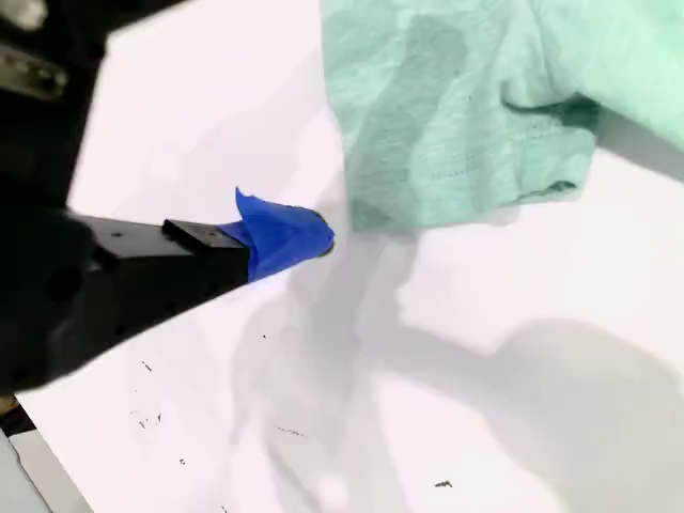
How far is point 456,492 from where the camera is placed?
4.22 inches

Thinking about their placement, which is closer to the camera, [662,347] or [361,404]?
[662,347]

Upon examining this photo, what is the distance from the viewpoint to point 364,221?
12.1 centimetres

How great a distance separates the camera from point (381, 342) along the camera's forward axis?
121 millimetres

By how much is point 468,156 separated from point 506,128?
0.011 meters

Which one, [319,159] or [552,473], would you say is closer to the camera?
[552,473]

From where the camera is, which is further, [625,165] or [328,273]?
[328,273]

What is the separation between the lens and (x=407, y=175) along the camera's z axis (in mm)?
110

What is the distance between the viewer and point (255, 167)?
5.83 inches

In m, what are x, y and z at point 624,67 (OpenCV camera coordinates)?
(0.053, -0.037, 0.079)

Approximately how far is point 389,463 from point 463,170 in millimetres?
83

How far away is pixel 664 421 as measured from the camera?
8.3 centimetres

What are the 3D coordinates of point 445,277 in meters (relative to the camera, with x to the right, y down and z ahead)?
(0.026, 0.004, 0.110)

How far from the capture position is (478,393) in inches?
4.12

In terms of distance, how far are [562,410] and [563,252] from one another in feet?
0.116

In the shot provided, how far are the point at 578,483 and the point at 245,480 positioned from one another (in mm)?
112

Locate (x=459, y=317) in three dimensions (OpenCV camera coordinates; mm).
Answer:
(29, 14, 108)

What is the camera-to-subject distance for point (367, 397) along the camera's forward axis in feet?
0.405

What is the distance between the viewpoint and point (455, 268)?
10.8 centimetres

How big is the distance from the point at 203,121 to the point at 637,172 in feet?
0.470

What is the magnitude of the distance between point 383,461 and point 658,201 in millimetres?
94
